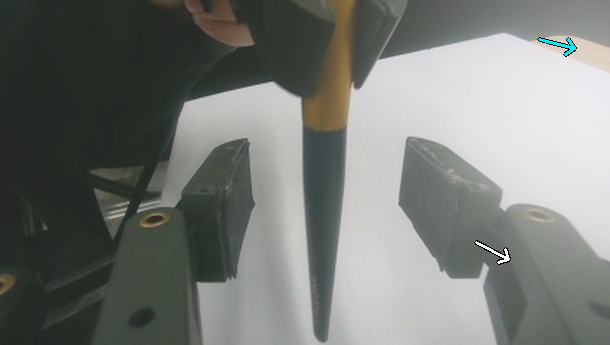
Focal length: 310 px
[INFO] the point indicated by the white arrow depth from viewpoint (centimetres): 6.7
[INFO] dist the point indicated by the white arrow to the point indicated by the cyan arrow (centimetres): 55.0
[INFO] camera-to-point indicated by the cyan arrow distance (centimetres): 44.7
